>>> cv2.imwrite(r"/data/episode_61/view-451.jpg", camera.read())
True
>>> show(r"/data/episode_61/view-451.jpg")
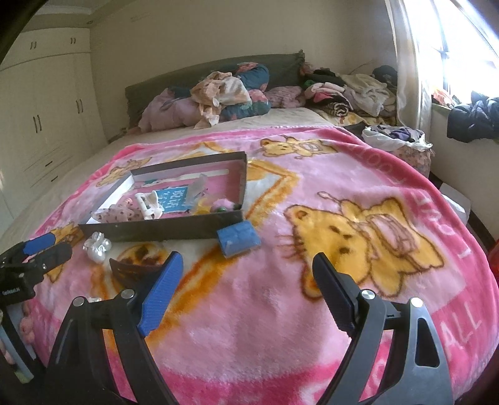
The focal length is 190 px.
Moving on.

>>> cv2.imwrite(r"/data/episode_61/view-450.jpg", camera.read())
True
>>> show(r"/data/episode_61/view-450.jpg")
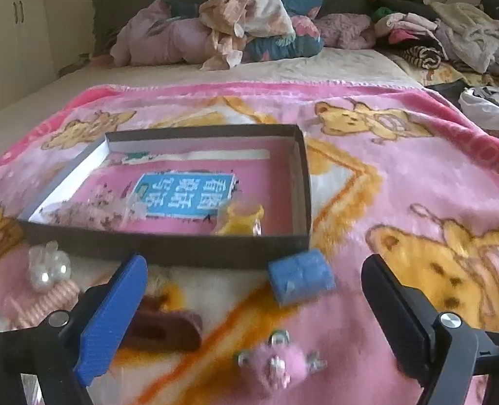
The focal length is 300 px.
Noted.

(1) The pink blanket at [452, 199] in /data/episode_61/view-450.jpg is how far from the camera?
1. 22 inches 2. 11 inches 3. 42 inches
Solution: 2
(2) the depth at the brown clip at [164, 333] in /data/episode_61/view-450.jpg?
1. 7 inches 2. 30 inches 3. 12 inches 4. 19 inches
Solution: 1
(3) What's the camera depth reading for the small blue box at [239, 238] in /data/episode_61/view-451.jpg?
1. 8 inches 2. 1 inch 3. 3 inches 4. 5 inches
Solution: 1
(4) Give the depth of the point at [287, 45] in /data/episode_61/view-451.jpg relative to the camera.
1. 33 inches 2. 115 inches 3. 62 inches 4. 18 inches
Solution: 3
